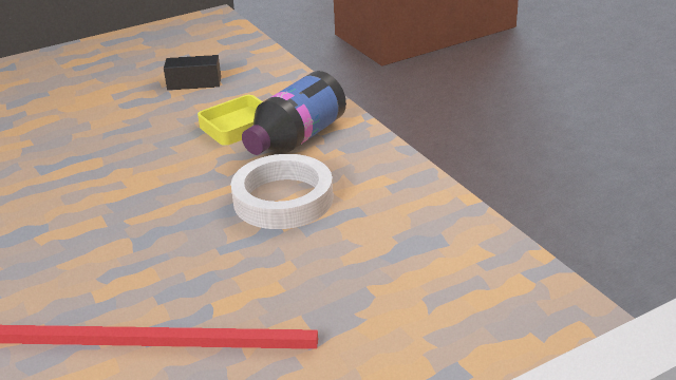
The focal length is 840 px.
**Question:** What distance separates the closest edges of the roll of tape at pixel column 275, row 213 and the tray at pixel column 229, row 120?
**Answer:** 83 mm

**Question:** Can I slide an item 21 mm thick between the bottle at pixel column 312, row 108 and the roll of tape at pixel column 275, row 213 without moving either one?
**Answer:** nope

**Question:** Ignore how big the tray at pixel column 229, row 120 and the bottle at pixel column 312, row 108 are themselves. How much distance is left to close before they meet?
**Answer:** 10 mm

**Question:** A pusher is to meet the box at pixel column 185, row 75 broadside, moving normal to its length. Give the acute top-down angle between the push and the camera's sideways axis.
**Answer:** 89°

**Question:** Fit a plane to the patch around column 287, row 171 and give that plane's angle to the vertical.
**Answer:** 0°

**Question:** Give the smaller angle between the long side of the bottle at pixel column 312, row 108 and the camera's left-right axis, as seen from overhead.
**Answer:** 53°

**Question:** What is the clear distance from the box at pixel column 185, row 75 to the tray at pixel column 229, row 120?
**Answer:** 72 mm

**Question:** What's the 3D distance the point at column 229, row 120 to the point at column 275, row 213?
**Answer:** 229 mm

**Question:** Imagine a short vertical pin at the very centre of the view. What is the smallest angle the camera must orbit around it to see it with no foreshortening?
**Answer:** 34°

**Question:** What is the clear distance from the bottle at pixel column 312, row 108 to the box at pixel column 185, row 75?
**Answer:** 137 mm

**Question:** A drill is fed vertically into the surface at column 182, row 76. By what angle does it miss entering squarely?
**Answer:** 90°

